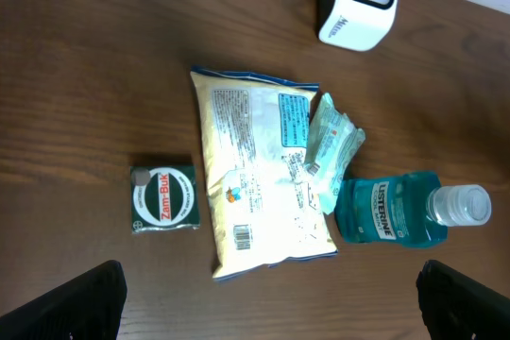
If a wipe transition reveals the image starting from the left edge, is the gripper revealed before or after the teal wipes packet at (336, 138)?
A) before
B) after
Answer: A) before
If you pull the green Zam-Buk box at (164, 185) toward the centre of the photo, on which side of it are you, left or right?
A) left
B) right
Answer: B) right
